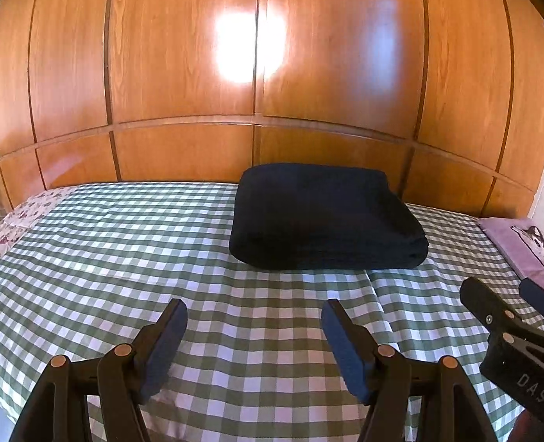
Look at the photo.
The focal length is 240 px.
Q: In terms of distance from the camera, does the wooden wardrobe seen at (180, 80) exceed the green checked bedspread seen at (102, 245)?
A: yes
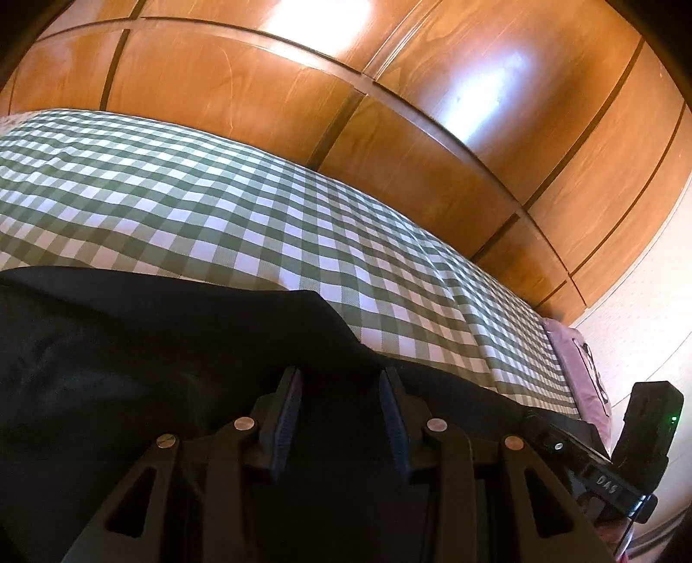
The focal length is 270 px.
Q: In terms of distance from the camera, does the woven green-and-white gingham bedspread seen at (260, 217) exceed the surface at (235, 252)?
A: yes
